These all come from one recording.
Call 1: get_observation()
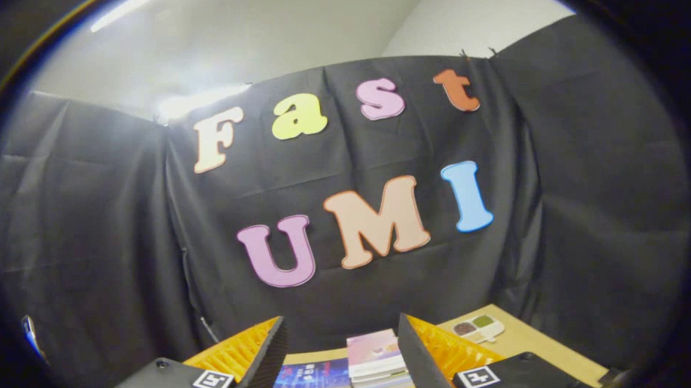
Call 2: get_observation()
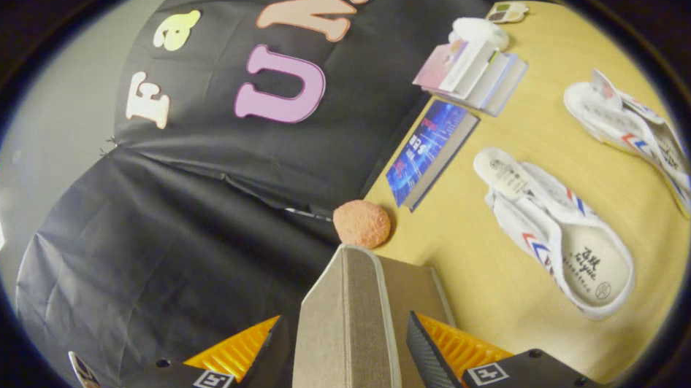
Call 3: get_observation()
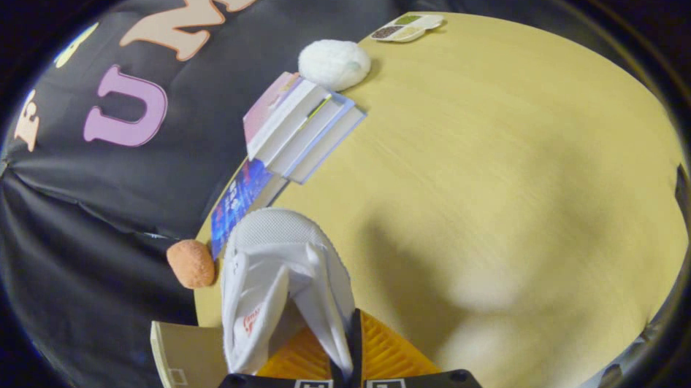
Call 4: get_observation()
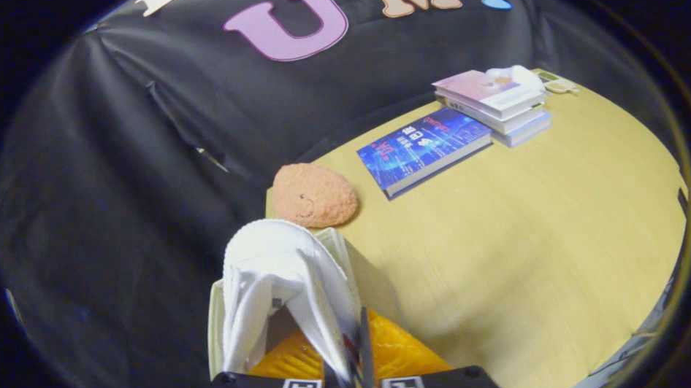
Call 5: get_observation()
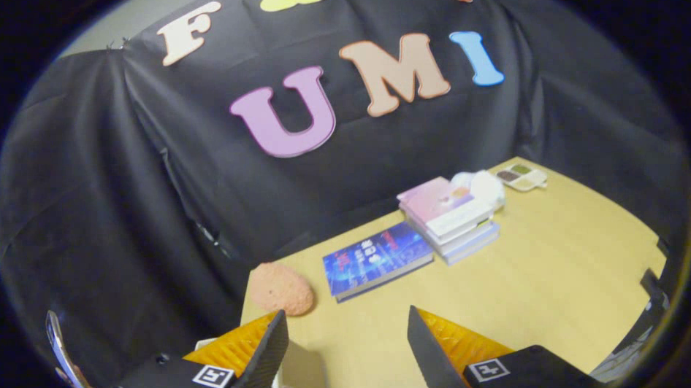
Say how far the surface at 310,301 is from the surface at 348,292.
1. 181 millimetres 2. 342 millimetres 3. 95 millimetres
3.
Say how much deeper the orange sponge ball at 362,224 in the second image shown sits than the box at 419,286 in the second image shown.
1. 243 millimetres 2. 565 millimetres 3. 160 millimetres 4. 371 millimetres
1.
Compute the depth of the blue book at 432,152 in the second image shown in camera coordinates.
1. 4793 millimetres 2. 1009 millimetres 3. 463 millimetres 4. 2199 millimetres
3.
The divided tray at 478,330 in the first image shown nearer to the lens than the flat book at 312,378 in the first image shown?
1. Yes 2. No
2.
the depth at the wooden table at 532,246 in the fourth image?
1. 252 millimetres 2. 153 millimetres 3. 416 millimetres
1.
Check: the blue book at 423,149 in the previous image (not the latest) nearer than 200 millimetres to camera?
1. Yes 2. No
2.
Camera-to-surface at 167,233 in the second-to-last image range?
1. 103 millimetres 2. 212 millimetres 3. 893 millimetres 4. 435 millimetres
4.
